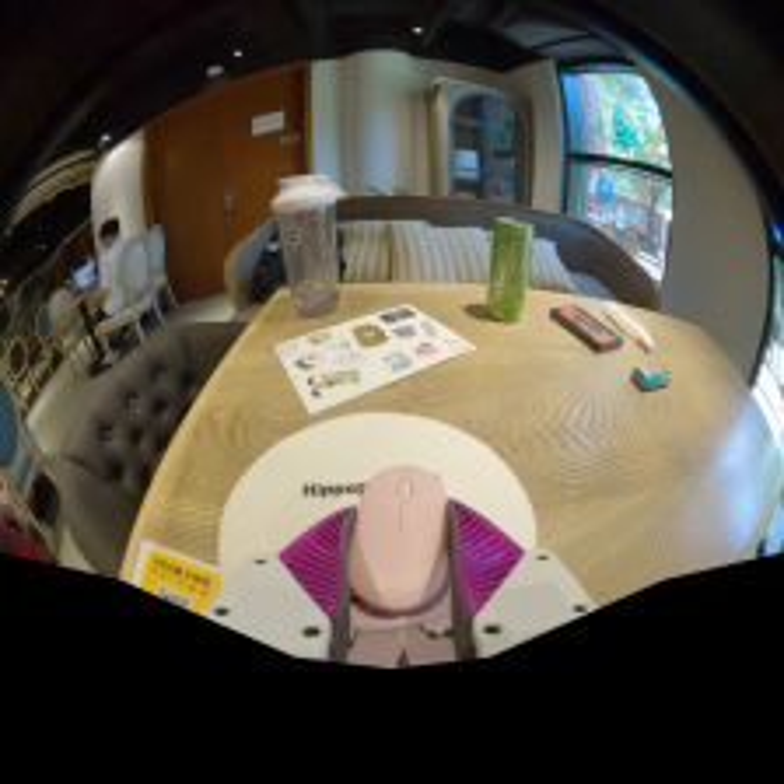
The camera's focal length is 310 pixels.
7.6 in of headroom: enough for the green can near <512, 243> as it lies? yep
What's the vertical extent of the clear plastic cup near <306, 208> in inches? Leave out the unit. 8.0
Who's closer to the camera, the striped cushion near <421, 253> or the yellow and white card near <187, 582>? yellow and white card
